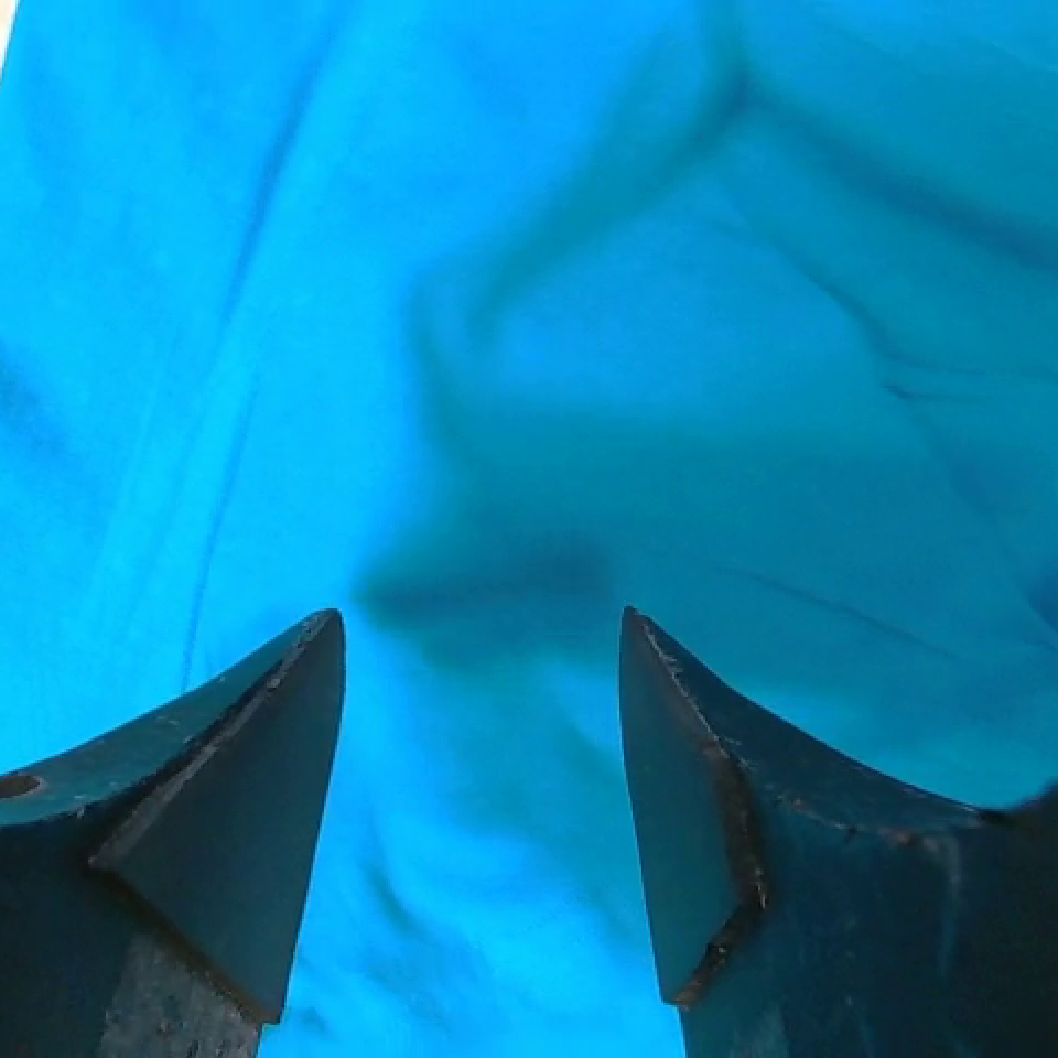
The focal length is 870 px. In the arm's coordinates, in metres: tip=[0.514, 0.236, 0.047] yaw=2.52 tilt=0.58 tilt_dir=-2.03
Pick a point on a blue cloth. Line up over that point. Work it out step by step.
Blue cloth: at (479, 329)
Where the gripper would land: (493, 589)
Offset right in the picture ≈ -0.002 m
Offset up in the picture ≈ 0.049 m
Picture right, in the arm's axes = (cos(yaw), sin(yaw)) = (cos(2.52), sin(2.52)) = (-0.813, 0.582)
Picture up, in the arm's axes = (-sin(yaw), cos(yaw)) = (-0.582, -0.813)
Move = offset right * picture right + offset up * picture up = -0.002 * (-0.813, 0.582) + 0.049 * (-0.582, -0.813) = (-0.027, -0.041) m
Target = tip + move = (0.514, 0.236) + (-0.027, -0.041) = (0.487, 0.195) m
Length of the move = sqrt((-0.027)^2 + (-0.041)^2) = 0.049 m
Lined up to begin with (within 0.02 m)? 0.049 >= 0.02, so no
